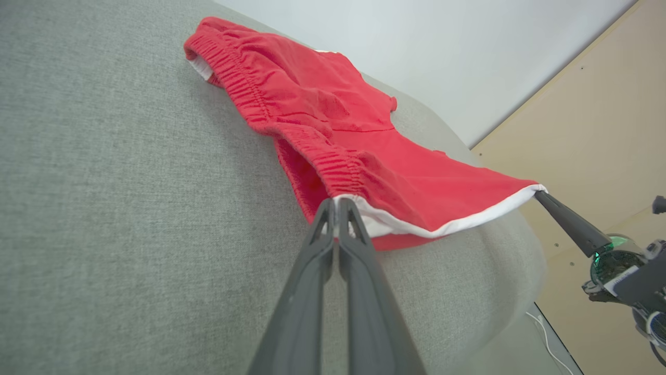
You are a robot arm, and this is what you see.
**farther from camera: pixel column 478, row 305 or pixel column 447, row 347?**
pixel column 478, row 305

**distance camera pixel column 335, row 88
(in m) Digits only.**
0.290

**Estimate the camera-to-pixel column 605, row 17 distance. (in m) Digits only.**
0.814

